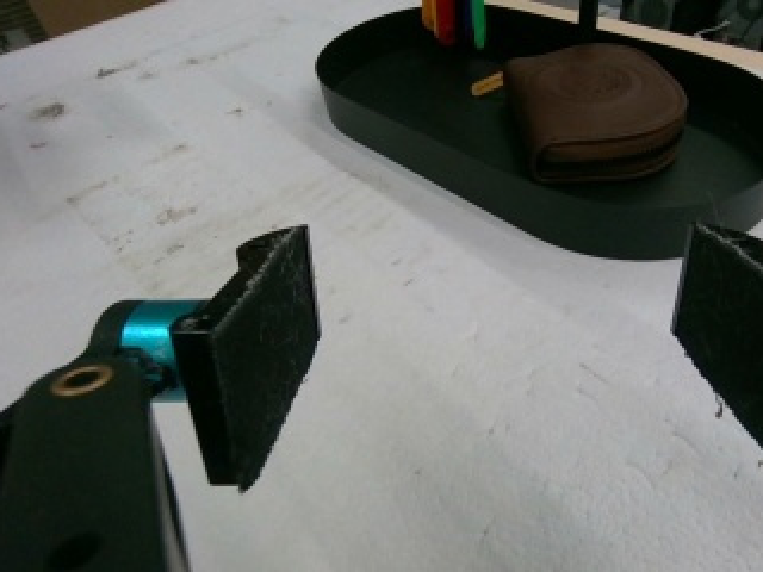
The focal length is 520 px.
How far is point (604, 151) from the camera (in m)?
0.248
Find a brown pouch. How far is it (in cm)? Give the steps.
Location: (597, 101)
Edges: (520, 128), (684, 96)
Apparent size = √((684 - 520)² + (128 - 96)²) = 167 px
Physical size ≈ 8.3 cm
Depth = focal length · physical size / apparent size = 520 · 8.3 / 167 = 25.8 cm
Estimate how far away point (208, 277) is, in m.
0.244
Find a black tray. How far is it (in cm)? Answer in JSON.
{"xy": [394, 77], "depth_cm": 37.4}
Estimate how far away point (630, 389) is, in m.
0.182
